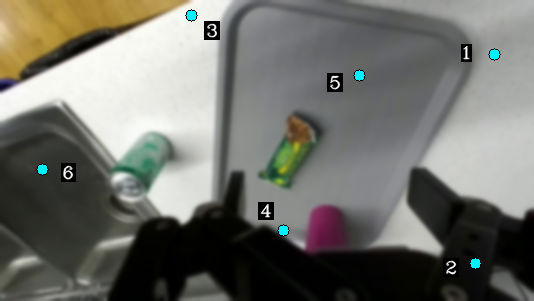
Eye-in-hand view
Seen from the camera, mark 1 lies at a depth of 36 cm.
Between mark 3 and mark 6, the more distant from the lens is mark 6.
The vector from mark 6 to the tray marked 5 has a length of 66 cm.
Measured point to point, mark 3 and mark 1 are 36 cm apart.
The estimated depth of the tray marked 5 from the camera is 39 cm.
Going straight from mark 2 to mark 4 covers 52 cm.
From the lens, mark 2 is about 8 cm away.
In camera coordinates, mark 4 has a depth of 59 cm.
